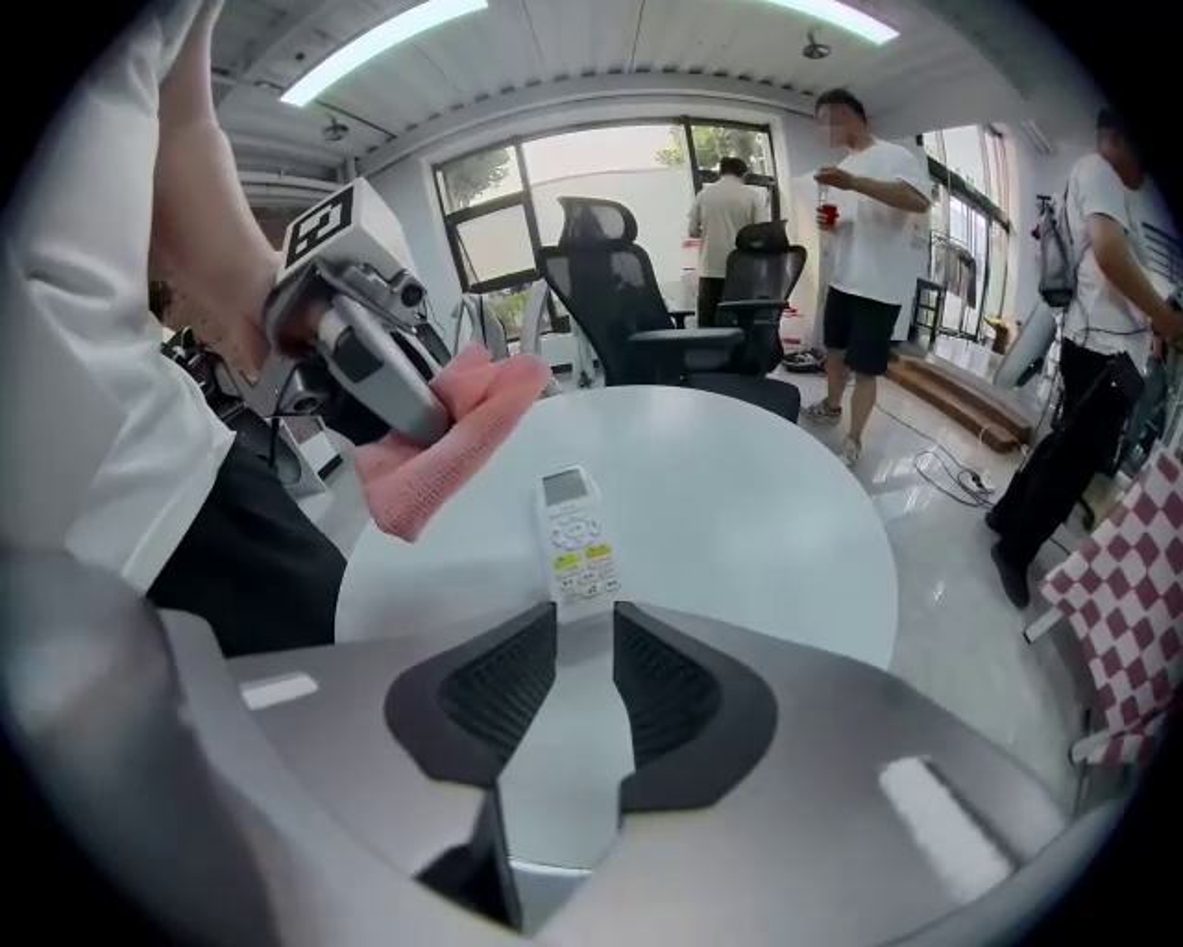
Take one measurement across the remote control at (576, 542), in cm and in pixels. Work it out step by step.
Physical size ≈ 4.6 cm
Edge pixels: (543, 549), (606, 536)
Apparent size = √((606 − 543)² + (549 − 536)²) = 64 px
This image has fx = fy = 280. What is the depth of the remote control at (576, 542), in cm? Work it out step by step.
Distance = focal length × physical size / apparent size = 280 × 4.6 / 64 = 20.1 cm
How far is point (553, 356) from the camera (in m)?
2.914
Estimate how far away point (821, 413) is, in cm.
154.4
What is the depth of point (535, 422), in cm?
40.7
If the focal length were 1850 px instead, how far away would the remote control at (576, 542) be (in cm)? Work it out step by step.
Distance = focal length × physical size / apparent size = 1850 × 4.6 / 64 = 133.0 cm
